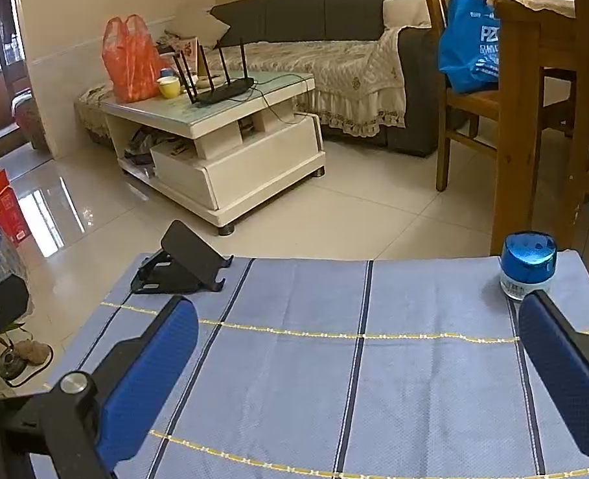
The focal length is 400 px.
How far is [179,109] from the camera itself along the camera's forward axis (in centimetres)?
141.8

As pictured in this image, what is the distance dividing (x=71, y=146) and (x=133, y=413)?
347.1 cm

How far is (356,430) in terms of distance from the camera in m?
0.31

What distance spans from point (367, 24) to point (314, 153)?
3.458 ft

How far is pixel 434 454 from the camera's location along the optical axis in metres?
0.28

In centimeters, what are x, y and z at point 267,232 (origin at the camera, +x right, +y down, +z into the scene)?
(-9.9, -2.5, 145.2)

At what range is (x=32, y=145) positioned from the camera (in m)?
3.31

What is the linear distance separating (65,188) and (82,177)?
0.15 m

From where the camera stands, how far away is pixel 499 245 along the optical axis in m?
0.93

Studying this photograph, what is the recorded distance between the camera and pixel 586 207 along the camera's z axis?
1.14 meters

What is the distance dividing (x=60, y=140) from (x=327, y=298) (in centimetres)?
321.6

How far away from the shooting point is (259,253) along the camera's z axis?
1.36m

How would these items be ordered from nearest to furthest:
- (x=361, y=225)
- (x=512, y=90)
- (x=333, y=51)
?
1. (x=512, y=90)
2. (x=361, y=225)
3. (x=333, y=51)

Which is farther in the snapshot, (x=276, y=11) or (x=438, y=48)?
(x=276, y=11)

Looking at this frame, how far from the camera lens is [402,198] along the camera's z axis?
1.45m

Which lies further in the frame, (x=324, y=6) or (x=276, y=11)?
(x=276, y=11)

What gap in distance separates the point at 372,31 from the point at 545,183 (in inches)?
54.72

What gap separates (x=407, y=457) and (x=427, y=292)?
200 mm

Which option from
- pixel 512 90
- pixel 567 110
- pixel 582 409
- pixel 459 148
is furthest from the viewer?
pixel 459 148

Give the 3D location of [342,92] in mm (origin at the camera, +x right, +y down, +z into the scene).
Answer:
(214, -681, 1754)

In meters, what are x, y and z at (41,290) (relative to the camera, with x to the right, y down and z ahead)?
(-1.046, 0.242, 1.394)

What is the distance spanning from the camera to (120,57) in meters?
1.67

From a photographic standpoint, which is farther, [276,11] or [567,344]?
[276,11]
